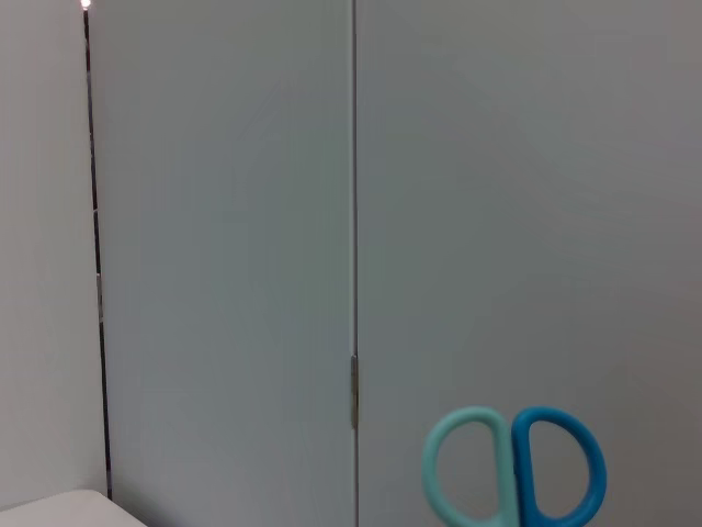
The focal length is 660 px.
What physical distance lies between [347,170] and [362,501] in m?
0.205

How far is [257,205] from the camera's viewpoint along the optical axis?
18.58 inches

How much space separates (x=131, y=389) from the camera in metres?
0.669

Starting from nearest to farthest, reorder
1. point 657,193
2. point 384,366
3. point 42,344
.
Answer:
1. point 657,193
2. point 384,366
3. point 42,344

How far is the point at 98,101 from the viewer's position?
0.654 metres

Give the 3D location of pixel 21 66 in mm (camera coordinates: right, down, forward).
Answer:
(-313, -184, 622)

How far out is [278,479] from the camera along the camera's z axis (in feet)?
1.596

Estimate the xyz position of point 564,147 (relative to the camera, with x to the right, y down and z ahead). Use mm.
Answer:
(90, -51, 293)

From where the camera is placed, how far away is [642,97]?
10.48 inches

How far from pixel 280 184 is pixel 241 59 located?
9.6 cm

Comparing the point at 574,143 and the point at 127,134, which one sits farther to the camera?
the point at 127,134

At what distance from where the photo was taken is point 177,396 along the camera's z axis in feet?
1.953

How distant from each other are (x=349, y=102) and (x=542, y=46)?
0.128 metres

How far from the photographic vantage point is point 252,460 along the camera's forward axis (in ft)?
1.675

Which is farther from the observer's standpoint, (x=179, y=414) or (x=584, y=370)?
(x=179, y=414)

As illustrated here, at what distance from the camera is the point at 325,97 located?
40.6 centimetres

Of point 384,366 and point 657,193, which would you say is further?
point 384,366

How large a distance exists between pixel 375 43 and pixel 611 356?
0.680 feet

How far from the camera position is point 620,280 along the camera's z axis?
0.918ft

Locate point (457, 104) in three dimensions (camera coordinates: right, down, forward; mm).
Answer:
(50, -80, 332)

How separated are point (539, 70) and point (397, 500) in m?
0.251

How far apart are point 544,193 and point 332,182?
14.7 cm

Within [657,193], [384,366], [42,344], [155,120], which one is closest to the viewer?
[657,193]
